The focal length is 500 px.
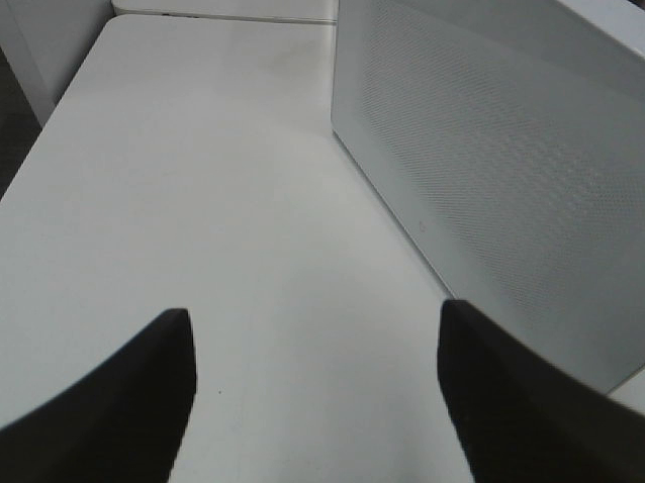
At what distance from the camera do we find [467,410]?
0.347 ft

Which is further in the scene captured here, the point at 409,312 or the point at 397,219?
the point at 397,219

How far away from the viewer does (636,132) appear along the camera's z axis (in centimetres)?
22.1

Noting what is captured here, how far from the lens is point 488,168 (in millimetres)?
321

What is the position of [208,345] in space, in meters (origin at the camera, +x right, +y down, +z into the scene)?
(-0.088, 0.080, 0.390)

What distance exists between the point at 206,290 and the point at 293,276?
0.242 feet

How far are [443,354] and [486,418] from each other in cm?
2.4

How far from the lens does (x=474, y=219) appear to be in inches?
13.92

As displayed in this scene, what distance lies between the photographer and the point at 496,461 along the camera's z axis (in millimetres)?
92

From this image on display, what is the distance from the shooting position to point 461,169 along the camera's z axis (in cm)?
34.8

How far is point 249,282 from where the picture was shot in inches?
16.79

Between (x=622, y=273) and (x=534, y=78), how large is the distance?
11.0cm

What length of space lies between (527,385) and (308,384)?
0.305 meters

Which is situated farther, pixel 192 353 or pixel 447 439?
pixel 447 439

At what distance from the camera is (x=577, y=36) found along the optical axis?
233mm

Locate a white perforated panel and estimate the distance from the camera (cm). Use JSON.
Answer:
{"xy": [504, 171], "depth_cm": 30.8}

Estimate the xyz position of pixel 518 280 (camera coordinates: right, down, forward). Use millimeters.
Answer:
(128, 25, 330)

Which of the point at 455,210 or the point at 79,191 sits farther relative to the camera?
the point at 79,191
